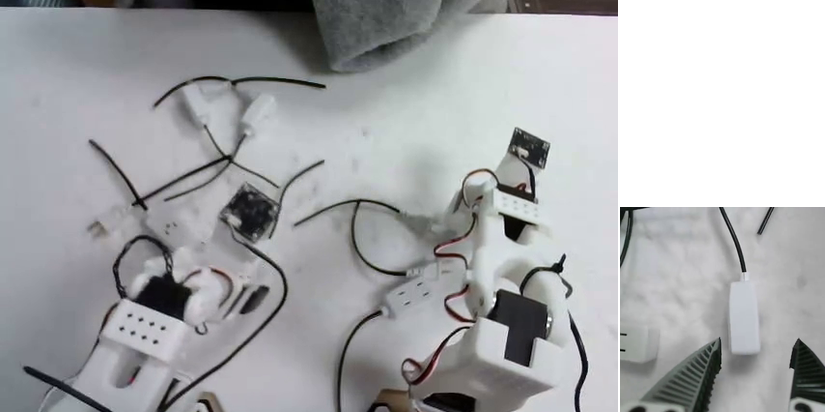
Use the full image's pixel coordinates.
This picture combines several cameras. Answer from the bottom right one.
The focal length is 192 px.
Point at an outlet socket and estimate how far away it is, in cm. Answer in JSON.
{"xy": [624, 341], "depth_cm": 15.5}
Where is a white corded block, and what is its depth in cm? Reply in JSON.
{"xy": [744, 318], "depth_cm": 13.7}
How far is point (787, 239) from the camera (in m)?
0.16
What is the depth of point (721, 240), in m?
0.17
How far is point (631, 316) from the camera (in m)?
0.18
